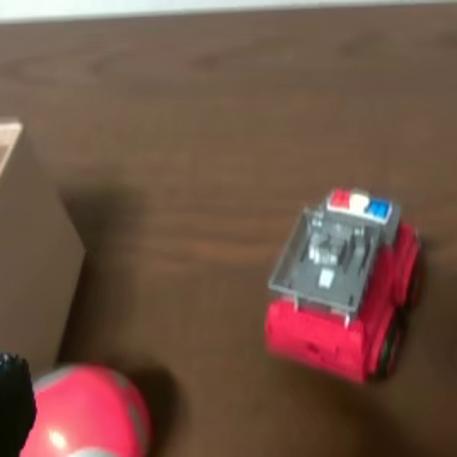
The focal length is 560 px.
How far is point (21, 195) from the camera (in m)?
0.271
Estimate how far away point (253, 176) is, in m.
0.390
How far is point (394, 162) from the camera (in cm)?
38.8
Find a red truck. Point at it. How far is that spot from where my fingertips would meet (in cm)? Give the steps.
Where the fingertips would meet: pixel (285, 405), depth ≈ 9.5 cm
Red truck: pixel (347, 273), depth ≈ 22.7 cm
Ahead = object depth - fingertip depth = 22.7 - 9.5 = 13.2 cm
Right of the fingertips ≈ 2.5 cm
Down from the fingertips ≈ -0.6 cm
Total distance = sqrt(ahead^2 + right^2 + down^2) = sqrt(13.2^2 + 2.5^2 + (-0.6)^2) = 13.4 cm
